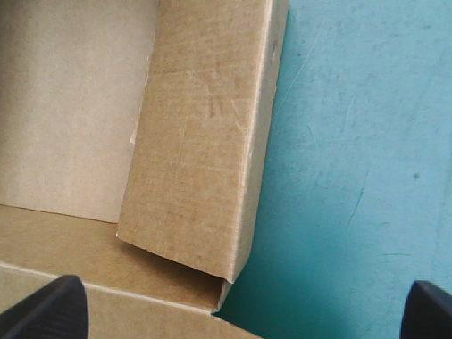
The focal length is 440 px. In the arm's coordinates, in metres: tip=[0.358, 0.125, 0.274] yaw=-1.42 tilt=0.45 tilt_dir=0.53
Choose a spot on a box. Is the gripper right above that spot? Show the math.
Box: pixel (52, 106)
Spot straight below the gripper: (288, 253)
Offset right in the image ≈ -0.176 m
Offset up in the image ≈ 0.105 m
Image right, in the arm's axes = (cos(yaw), sin(yaw)) = (cos(-1.42), sin(-1.42)) = (0.150, -0.989)
Image up, in the arm's axes = (-sin(yaw), cos(yaw)) = (0.989, 0.150)
Move = offset right × image right + offset up × image up = -0.176 × (0.150, -0.989) + 0.105 × (0.989, 0.150) = (0.077, 0.190) m
Target = tip + move = (0.358, 0.125) + (0.077, 0.190) = (0.435, 0.315) m
Distance to move = √(0.077² + 0.190²) = 0.205 m
Lined up (within 0.02 m)? 0.205 ≥ 0.02, so no
